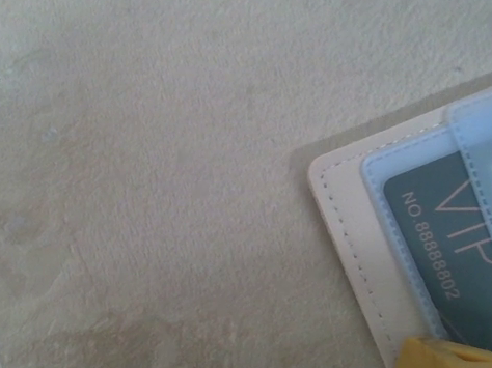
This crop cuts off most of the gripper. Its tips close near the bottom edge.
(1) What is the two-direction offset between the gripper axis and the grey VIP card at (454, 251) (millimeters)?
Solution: Shift 60 mm right and 24 mm up.
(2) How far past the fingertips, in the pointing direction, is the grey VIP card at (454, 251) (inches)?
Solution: Roughly 0.4 in.
